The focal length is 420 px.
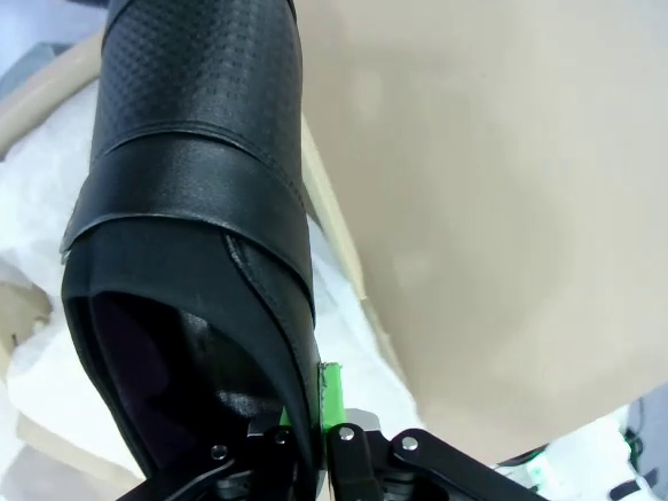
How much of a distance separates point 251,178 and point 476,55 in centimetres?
30.5

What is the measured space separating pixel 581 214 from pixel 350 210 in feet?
0.749

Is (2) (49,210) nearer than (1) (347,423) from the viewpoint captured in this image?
No

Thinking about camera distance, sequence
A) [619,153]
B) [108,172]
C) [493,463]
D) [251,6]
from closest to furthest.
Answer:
1. [108,172]
2. [251,6]
3. [619,153]
4. [493,463]

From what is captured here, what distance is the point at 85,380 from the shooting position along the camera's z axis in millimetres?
270

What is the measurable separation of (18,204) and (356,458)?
30.9 centimetres

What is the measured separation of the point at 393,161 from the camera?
344 mm

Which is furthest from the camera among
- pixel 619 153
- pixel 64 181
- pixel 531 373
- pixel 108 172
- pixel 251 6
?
pixel 531 373

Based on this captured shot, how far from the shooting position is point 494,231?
14.20 inches

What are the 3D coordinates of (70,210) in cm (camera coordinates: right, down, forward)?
(-18.9, -3.0, 25.6)

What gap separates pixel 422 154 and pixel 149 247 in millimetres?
298

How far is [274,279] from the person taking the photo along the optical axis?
9.1cm

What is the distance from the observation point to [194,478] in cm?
8.5

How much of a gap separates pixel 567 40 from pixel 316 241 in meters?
0.306

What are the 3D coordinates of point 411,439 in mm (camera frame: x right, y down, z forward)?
(20, 48, 98)

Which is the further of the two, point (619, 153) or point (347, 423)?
point (619, 153)

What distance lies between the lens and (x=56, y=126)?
0.247 metres

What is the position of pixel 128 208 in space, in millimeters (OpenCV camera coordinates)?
(-43, -9, 79)

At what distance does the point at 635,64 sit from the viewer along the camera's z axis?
0.312 meters

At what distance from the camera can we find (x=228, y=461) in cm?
9.2

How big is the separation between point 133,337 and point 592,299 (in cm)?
43.3

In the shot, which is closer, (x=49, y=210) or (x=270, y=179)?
(x=270, y=179)

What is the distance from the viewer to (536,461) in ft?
1.872
